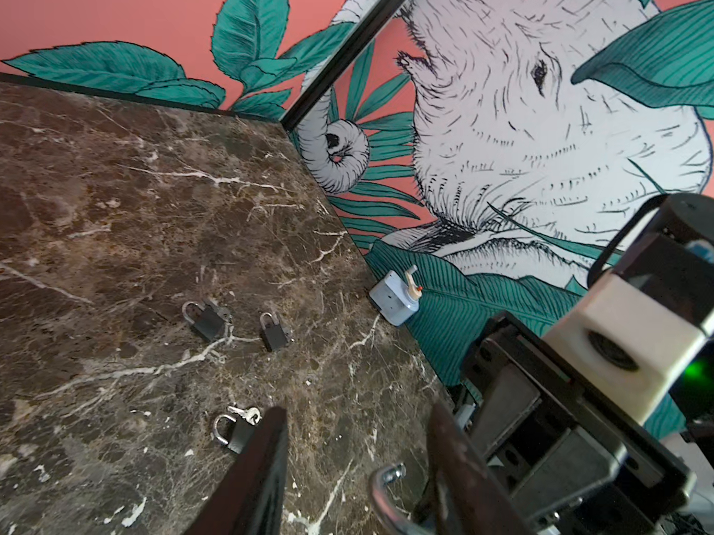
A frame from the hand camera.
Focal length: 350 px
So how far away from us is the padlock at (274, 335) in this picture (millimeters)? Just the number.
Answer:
481
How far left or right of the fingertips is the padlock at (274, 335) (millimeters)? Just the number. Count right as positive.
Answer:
-102
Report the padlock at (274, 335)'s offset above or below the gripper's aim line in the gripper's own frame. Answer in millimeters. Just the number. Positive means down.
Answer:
258
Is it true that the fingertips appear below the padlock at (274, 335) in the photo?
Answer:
yes
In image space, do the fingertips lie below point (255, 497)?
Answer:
no
